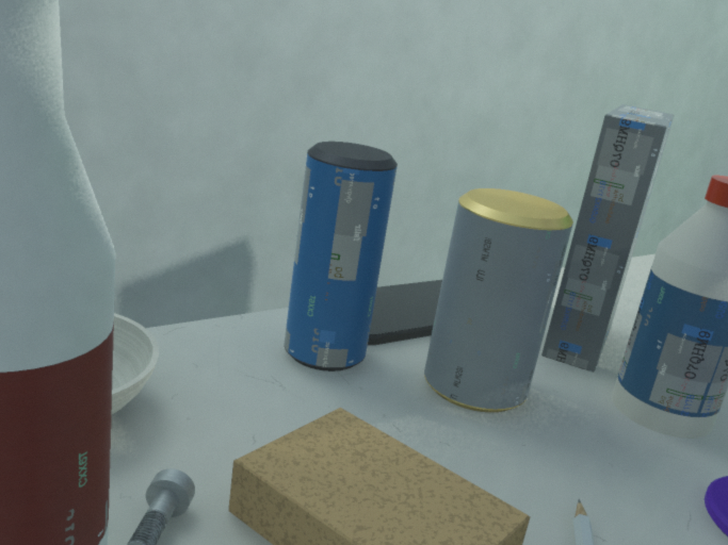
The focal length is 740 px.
From where the picture was taken, the box at (605, 233) is about 48 centimetres away.
Depth-wise, the can at (496, 298) exceeds the bolt at (163, 507) by 11 centimetres.
The bolt at (163, 507) and the box at (605, 233) sit about 32 centimetres from each other.
From the viewpoint of this photo, the spot at pixel (462, 538) is 29 centimetres away.
Relative to the camera, the spot at pixel (158, 283) sits at a depth of 76 centimetres.
The spot at pixel (69, 71) sits 63 centimetres from the camera.
The distance between the camera and the spot at pixel (455, 457) comes out to 39 centimetres.
